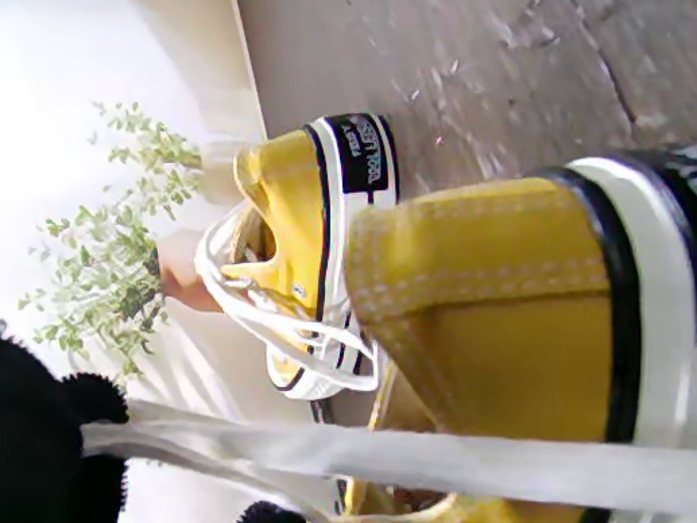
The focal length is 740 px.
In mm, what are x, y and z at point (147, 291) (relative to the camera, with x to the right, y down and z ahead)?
(-158, 23, 568)

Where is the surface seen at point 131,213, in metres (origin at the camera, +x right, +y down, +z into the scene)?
(-0.179, -0.040, 0.598)

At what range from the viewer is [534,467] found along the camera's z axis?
0.106 metres

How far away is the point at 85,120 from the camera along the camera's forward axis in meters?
0.626

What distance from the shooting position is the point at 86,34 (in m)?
0.670

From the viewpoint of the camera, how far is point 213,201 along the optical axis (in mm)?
631

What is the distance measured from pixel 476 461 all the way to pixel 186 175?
0.561 m

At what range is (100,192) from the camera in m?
0.598

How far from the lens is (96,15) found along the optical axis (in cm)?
68.5

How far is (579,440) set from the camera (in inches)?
4.52

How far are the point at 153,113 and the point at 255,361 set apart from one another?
246 mm

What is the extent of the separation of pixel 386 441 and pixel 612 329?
3.5 centimetres

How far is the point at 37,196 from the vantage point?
0.576 m

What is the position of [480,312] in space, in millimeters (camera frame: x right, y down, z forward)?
(18, 8, 113)

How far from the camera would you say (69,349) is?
20.59 inches
